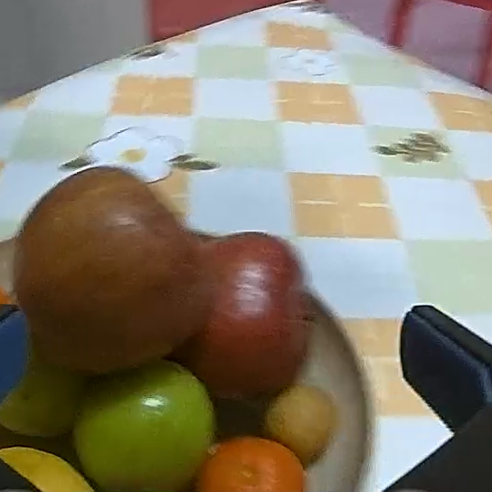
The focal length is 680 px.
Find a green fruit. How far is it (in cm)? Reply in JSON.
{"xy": [146, 422], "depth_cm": 18.3}
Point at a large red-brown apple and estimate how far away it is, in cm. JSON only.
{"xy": [251, 341], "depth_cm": 21.3}
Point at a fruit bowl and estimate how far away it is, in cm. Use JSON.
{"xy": [332, 362], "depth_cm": 23.9}
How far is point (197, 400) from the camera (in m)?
0.195
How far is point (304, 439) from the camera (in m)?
0.211
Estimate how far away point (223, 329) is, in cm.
21.5
